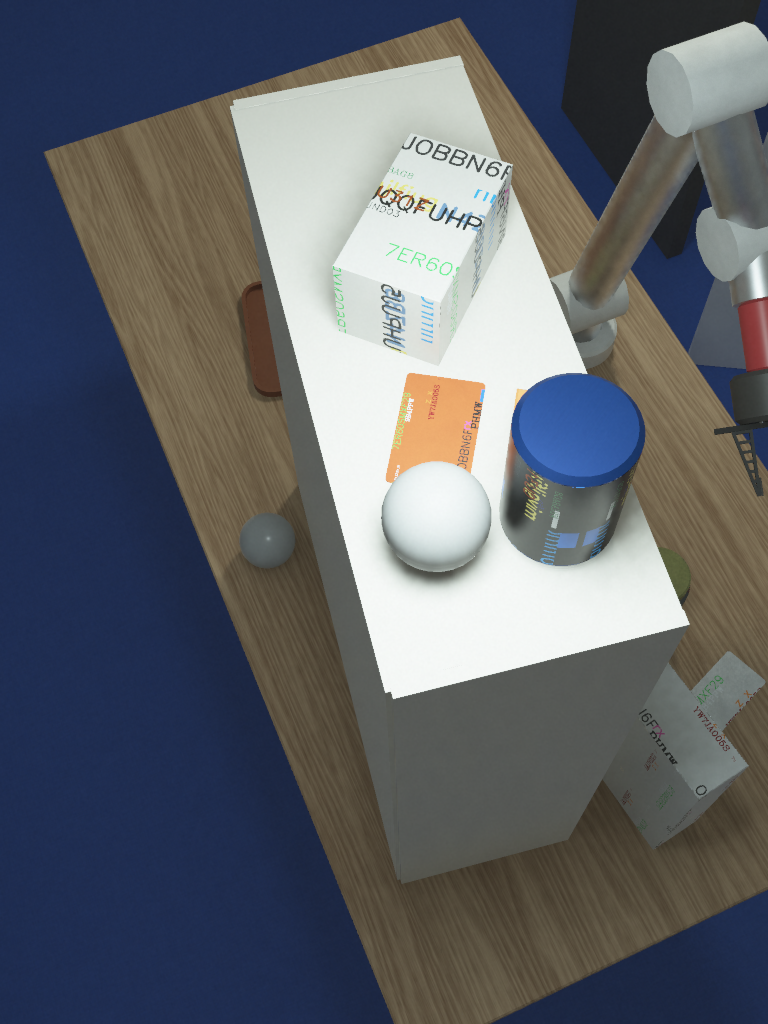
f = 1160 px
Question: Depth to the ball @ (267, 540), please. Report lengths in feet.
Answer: about 4 ft

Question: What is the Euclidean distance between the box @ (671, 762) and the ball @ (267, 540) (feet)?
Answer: about 2 ft

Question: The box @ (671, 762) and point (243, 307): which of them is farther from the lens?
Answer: point (243, 307)

